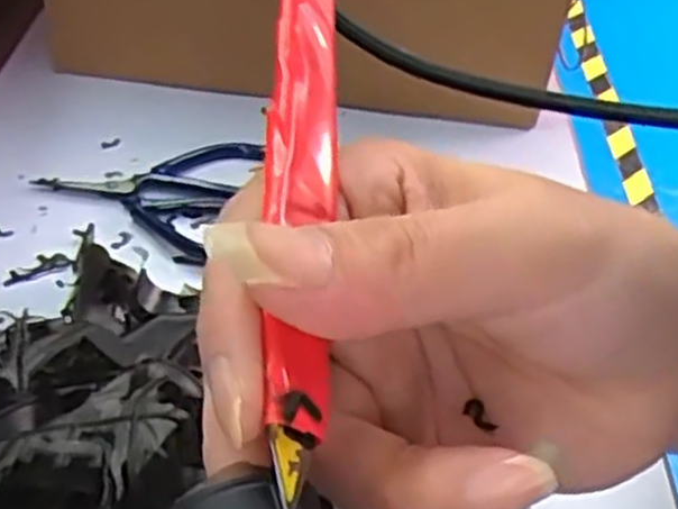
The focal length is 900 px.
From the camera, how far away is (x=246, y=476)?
0.13 meters

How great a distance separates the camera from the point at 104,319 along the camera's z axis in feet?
1.01

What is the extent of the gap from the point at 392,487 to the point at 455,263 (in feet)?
0.12

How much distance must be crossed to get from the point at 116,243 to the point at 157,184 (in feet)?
0.12

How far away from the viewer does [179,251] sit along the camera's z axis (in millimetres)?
367

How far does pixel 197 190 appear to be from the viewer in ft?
1.30

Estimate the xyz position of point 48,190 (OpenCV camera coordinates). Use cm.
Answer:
(-12.7, -2.8, 38.7)

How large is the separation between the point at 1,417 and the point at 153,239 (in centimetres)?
12.8

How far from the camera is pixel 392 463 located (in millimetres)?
150

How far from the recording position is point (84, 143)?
0.42 meters

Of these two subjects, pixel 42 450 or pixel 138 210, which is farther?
pixel 138 210

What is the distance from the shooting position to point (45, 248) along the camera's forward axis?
0.36 metres

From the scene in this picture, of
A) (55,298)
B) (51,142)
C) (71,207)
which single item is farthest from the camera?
(51,142)

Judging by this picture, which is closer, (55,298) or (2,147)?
(55,298)

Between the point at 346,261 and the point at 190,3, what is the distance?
13.92 inches

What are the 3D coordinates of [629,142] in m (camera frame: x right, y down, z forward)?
(0.575, -0.223, 1.797)

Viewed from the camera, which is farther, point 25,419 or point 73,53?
point 73,53

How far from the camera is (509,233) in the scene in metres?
0.14

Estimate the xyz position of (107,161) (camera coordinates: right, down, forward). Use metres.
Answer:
(-0.108, -0.043, 0.412)

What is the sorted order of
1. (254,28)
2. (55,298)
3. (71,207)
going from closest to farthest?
(55,298), (71,207), (254,28)

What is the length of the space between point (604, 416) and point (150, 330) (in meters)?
0.17

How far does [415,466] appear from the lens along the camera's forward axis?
0.15 meters

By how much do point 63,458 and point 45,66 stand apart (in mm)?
318
